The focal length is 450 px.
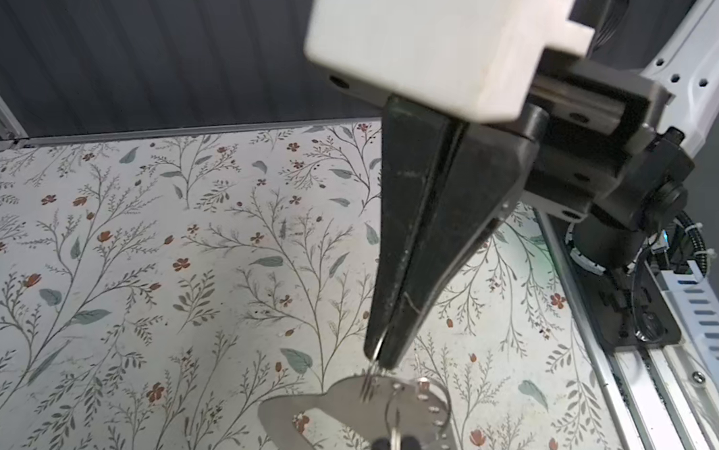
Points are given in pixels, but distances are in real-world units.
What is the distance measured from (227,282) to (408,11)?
436 mm

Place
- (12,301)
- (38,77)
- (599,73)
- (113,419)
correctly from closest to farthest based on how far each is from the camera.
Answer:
(599,73)
(113,419)
(12,301)
(38,77)

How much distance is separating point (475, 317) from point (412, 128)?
0.319 m

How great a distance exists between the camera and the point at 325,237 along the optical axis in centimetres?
49.6

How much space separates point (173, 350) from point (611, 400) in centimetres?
37.8

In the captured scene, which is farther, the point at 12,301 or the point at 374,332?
the point at 12,301

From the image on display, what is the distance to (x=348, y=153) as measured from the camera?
22.91 inches

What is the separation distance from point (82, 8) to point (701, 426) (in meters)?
0.774

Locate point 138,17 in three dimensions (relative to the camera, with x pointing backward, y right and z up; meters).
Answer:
(-0.597, -0.281, 0.251)

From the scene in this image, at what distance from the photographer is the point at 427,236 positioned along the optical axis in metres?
0.136

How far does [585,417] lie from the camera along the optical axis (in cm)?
35.4

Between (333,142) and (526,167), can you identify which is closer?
(526,167)

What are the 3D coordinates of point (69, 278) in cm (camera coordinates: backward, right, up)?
(-49.4, -29.5, -4.9)

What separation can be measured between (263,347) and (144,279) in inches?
6.10

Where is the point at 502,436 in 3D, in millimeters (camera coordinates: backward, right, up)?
(-352, 112, -152)

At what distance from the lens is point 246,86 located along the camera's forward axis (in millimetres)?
668

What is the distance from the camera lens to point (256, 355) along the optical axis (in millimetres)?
417

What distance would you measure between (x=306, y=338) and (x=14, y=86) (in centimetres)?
57.3

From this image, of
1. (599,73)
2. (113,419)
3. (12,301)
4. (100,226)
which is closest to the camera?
(599,73)

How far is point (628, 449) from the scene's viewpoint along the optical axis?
0.336 meters

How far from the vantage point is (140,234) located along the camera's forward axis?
524 millimetres

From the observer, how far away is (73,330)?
0.451m

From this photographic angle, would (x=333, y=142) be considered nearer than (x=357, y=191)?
No
